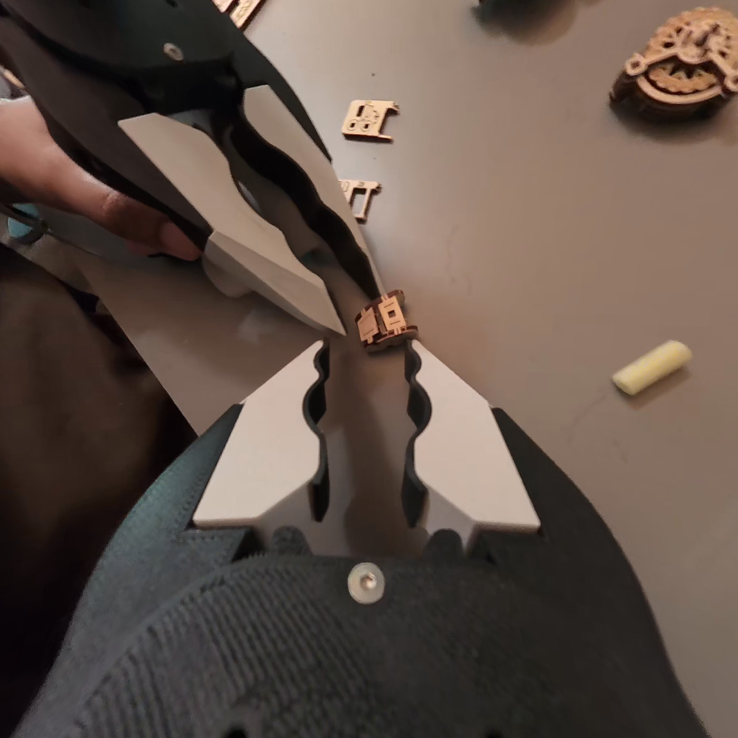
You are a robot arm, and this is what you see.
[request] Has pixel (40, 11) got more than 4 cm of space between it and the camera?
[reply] Yes
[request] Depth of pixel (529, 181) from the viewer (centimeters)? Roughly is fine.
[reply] 15
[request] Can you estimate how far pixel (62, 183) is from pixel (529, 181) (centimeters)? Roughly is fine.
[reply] 21
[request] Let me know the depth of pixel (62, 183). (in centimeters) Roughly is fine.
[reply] 13
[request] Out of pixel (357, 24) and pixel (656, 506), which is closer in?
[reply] pixel (656, 506)
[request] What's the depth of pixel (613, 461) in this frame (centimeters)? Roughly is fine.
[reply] 13
